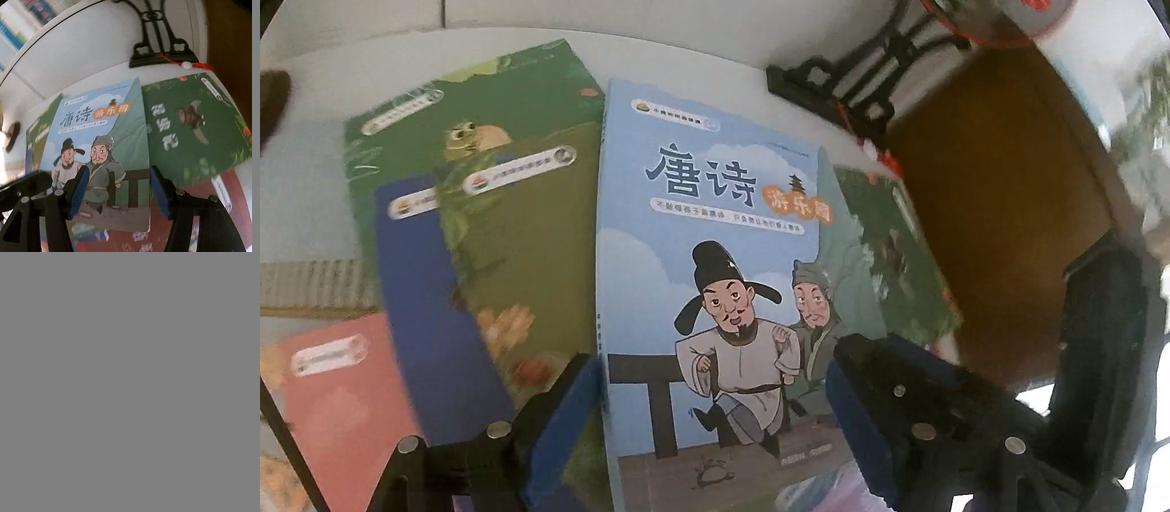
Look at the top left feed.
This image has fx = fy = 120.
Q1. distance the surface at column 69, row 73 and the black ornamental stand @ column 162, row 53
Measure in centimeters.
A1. 23.9

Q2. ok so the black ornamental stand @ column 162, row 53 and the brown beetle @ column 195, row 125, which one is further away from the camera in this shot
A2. black ornamental stand

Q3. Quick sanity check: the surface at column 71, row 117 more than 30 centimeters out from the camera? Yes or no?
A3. No

